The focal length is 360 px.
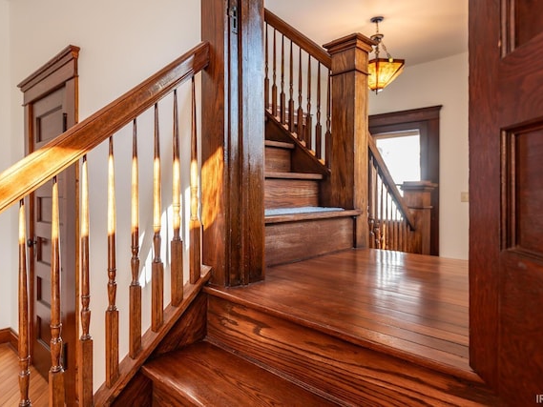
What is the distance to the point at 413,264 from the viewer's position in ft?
5.90

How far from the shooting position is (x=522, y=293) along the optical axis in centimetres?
65

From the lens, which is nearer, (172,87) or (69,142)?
(69,142)

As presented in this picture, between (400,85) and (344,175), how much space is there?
10.4ft

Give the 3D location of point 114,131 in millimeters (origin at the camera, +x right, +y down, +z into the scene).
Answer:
(-499, -231, 1127)

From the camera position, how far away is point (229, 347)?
4.15ft

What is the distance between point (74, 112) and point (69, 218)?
2.35 feet

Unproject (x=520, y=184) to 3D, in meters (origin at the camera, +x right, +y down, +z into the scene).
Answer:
(0.46, -0.04, 0.67)

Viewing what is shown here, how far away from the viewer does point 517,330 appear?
25.8 inches

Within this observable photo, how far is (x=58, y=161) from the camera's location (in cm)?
100

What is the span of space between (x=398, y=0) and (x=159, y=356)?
324cm

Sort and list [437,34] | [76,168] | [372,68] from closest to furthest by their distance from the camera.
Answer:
[76,168] < [372,68] < [437,34]

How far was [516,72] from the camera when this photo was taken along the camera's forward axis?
0.65 metres

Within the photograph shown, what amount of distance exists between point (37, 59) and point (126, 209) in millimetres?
1786

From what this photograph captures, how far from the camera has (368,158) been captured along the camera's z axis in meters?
2.48

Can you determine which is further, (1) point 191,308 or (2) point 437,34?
(2) point 437,34

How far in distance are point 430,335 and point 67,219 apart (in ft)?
7.63

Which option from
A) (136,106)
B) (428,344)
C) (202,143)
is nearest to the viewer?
(428,344)

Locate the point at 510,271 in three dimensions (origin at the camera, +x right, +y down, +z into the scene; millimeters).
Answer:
(443, 126, 676)

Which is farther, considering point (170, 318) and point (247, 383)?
point (170, 318)

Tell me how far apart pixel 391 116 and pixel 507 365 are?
4557 mm

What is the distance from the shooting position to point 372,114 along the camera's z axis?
505 cm

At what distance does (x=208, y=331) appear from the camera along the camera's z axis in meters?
1.37
